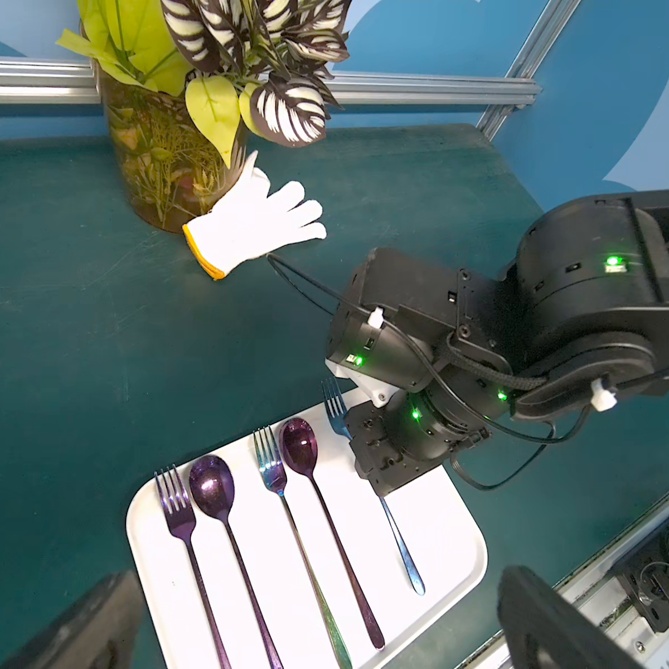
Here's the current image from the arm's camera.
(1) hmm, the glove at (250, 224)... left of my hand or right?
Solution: Left
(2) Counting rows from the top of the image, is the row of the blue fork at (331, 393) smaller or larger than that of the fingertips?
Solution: Smaller
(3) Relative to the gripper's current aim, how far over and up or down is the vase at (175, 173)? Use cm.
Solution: Left: 15.3 cm; up: 7.3 cm
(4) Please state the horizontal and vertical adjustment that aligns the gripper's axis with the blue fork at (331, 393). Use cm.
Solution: Right: 1.4 cm; down: 13.5 cm
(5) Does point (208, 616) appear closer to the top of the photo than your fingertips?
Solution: No
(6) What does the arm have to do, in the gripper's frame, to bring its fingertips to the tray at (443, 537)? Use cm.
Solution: Right: 12.8 cm; down: 24.0 cm; forward: 20.6 cm
